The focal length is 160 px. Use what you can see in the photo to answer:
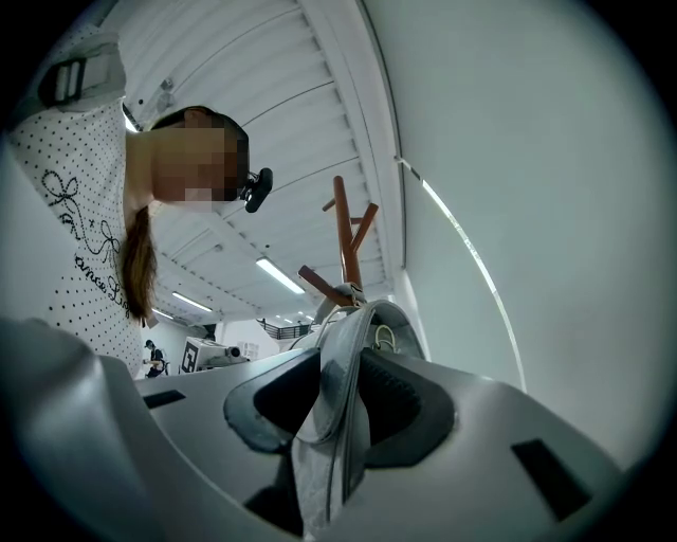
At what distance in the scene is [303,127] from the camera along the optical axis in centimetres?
113.2

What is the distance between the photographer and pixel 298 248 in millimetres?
2476

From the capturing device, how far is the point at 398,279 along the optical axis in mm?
2622

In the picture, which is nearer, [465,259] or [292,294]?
[465,259]

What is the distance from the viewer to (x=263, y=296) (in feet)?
12.385

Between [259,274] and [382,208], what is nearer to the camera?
[382,208]

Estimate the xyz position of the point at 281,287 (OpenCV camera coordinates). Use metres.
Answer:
(-1.278, 0.386, 3.427)

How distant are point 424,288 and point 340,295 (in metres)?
1.661

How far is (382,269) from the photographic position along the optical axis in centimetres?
319.8

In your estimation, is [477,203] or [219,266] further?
[219,266]

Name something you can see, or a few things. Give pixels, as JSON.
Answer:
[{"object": "backpack", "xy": [341, 371]}]

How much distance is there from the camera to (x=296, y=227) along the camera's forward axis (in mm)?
2116

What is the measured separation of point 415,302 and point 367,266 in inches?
46.04

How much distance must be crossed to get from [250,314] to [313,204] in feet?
13.998

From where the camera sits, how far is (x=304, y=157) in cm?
136.9

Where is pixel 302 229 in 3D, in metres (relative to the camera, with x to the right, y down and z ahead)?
(-0.519, -0.570, 2.153)

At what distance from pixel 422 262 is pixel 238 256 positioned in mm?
2739

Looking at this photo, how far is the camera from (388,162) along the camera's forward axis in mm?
1218
